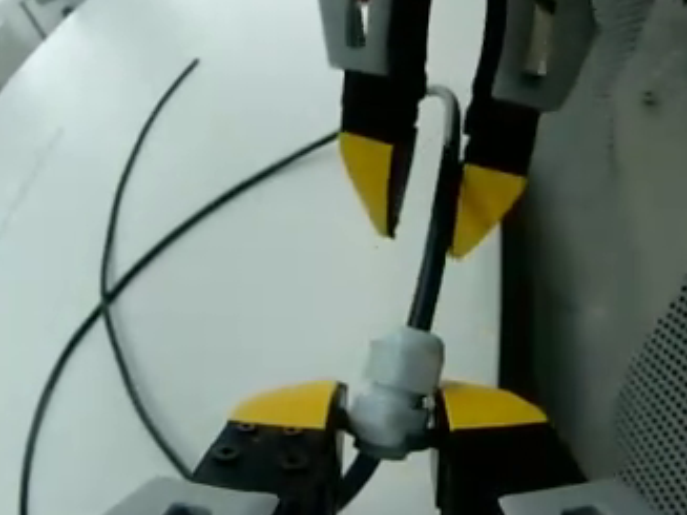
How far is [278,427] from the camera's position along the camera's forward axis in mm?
93

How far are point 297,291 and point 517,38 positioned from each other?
0.197 meters

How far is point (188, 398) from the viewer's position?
252 mm

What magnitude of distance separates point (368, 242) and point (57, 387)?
0.884ft

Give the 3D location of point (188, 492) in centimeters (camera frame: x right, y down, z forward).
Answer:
(-2.7, 4.2, 6.7)

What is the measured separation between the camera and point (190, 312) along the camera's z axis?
285mm

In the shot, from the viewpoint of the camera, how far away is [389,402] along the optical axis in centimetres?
10.5

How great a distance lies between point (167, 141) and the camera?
1.320 ft

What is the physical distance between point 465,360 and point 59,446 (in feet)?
0.951

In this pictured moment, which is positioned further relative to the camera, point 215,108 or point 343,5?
point 215,108

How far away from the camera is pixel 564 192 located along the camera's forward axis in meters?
0.229

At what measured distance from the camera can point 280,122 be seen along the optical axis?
14.06 inches

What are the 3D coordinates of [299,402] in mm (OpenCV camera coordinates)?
(-11, 35, 104)

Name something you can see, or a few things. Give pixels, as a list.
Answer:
- thin black cable (435, 253)
- cable gland (398, 387)

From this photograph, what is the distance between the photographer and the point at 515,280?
0.231 metres

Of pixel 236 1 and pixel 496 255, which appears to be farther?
pixel 236 1

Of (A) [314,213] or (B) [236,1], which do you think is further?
(B) [236,1]

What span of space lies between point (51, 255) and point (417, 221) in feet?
1.170
